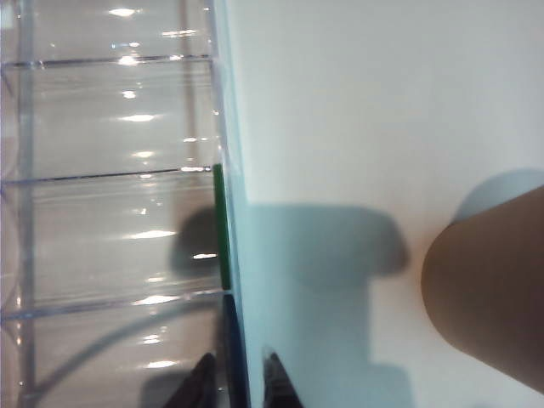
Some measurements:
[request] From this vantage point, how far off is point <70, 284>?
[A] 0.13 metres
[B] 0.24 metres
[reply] A
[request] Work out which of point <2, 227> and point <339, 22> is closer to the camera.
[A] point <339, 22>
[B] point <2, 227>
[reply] B
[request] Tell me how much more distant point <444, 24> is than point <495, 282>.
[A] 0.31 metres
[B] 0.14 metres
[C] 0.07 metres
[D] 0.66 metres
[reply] C
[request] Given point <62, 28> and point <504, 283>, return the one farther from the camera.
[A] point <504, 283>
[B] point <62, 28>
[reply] B
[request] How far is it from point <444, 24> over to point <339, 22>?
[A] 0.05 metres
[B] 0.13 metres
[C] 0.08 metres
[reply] A
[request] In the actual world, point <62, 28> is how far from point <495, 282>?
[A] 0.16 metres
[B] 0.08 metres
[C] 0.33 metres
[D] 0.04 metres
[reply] A
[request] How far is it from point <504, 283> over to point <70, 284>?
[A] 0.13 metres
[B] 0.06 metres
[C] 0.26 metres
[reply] A
